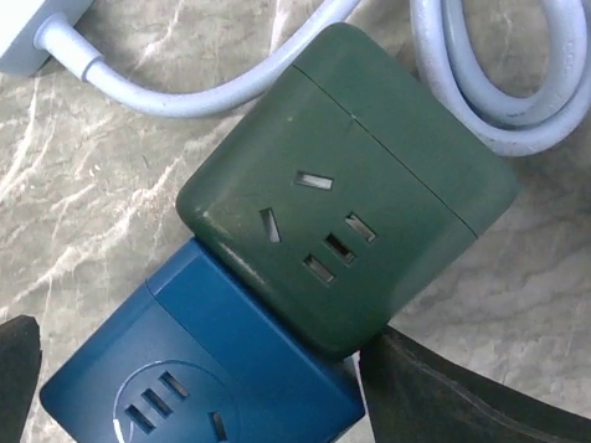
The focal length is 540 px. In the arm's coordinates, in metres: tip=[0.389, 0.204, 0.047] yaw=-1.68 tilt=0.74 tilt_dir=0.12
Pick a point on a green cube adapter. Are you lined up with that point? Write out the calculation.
Green cube adapter: pixel (348, 189)
Going straight down, the gripper lands at: (196, 328)
Error right in the picture ~ 0.039 m
Error up in the picture ~ 0.039 m
Picture right, in the arm's axes = (cos(yaw), sin(yaw)) = (cos(-1.68), sin(-1.68)) = (-0.109, -0.994)
Picture up, in the arm's axes = (-sin(yaw), cos(yaw)) = (0.994, -0.109)
Move = error right * picture right + error up * picture up = 0.039 * (-0.109, -0.994) + 0.039 * (0.994, -0.109) = (0.035, -0.043) m
New position = tip + move = (0.389, 0.204) + (0.035, -0.043) = (0.424, 0.161) m
Length of the move = sqrt(0.035**2 + (-0.043)**2) = 0.055 m
Lined up (within 0.02 m)? 0.055 >= 0.02, so no
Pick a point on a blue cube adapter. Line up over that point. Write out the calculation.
Blue cube adapter: pixel (201, 406)
Going straight down, the gripper lands at: (196, 328)
Error right in the picture ~ 0.007 m
Error up in the picture ~ -0.012 m
Picture right, in the arm's axes = (cos(yaw), sin(yaw)) = (cos(-1.68), sin(-1.68)) = (-0.109, -0.994)
Picture up, in the arm's axes = (-sin(yaw), cos(yaw)) = (0.994, -0.109)
Move = error right * picture right + error up * picture up = 0.007 * (-0.109, -0.994) + (-0.012) * (0.994, -0.109) = (-0.013, -0.006) m
New position = tip + move = (0.389, 0.204) + (-0.013, -0.006) = (0.376, 0.198) m
Length of the move = sqrt((-0.013)**2 + (-0.006)**2) = 0.014 m
Lined up before moving (within 0.02 m)? 0.014 < 0.02, so yes
